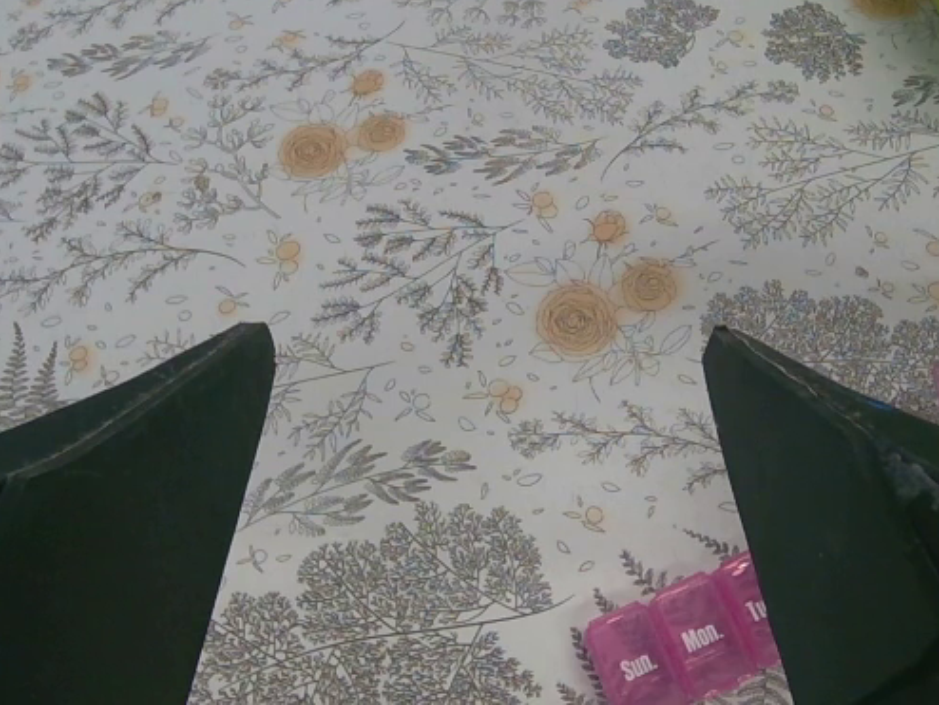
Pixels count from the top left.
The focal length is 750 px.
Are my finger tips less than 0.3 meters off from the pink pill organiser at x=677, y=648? yep
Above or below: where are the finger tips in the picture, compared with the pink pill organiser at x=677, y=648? above
